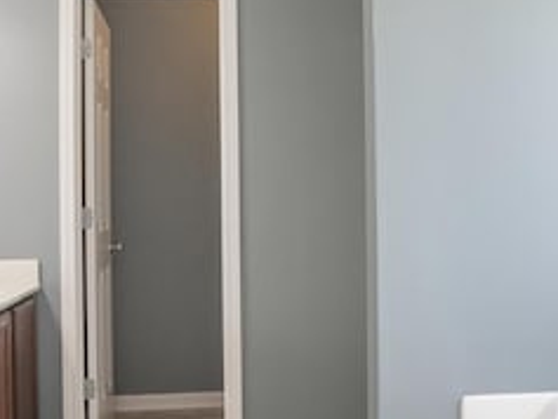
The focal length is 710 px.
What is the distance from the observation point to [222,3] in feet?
9.88

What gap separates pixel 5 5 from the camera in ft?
9.59

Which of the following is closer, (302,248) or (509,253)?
(509,253)

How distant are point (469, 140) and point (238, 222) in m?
1.39

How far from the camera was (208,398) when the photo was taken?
4.06 metres

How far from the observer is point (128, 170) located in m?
4.03

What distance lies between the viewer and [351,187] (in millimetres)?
3091

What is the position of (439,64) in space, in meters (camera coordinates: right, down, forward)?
(0.41, -0.37, 1.81)

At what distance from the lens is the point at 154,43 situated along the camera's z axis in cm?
402

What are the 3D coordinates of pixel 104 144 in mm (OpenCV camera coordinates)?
(-820, -310, 3385)

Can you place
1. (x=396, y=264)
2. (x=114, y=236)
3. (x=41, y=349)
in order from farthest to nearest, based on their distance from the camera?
(x=114, y=236), (x=41, y=349), (x=396, y=264)

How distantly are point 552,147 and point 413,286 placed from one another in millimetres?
521

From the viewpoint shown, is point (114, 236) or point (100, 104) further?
point (114, 236)

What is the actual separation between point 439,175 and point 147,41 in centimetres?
262

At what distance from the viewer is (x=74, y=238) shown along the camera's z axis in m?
2.96

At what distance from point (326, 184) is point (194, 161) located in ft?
4.01

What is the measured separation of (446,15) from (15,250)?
6.54 feet

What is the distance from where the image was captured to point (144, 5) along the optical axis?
157 inches

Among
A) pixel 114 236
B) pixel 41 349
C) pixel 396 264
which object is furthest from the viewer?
pixel 114 236

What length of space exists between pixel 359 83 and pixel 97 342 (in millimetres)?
1602

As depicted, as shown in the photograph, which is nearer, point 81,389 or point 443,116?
point 443,116

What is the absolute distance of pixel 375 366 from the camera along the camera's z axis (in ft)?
5.99

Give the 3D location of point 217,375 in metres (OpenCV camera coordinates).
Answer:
(-0.34, 0.94, 4.07)
